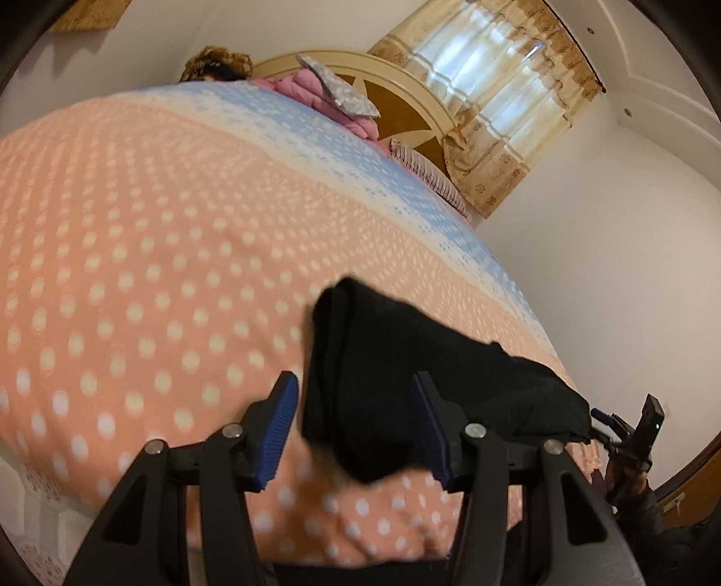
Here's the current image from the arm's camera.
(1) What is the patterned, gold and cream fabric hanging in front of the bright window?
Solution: A curtain
(2) Not the pixel distance, the real one: how far is the bed cover at (149, 279) from the cream headboard at (418, 89)? Round it.
Solution: Approx. 1.90 m.
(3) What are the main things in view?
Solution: Bed, dark cloth, pillows, headboard, curtains, grippers
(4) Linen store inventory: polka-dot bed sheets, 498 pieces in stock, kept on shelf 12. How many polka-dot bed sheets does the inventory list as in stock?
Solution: The inventory lists 498 pieces in stock.
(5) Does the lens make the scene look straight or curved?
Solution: Curved, with wide-angle distortion
